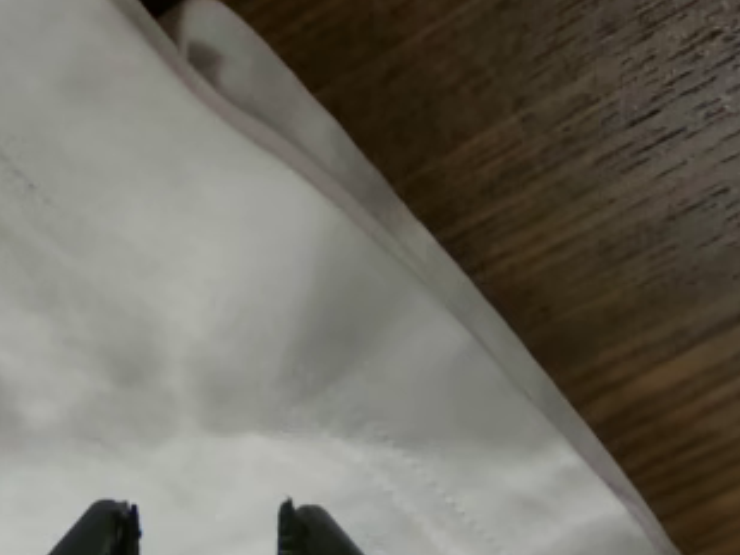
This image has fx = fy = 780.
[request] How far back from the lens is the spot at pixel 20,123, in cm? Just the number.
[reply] 8.8
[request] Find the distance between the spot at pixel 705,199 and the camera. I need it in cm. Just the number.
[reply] 11.6
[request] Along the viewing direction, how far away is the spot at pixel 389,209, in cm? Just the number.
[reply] 10.5
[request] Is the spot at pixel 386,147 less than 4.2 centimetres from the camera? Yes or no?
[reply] no
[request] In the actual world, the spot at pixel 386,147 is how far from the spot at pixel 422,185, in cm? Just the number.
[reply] 0.8
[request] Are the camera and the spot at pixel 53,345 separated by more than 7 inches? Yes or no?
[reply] no
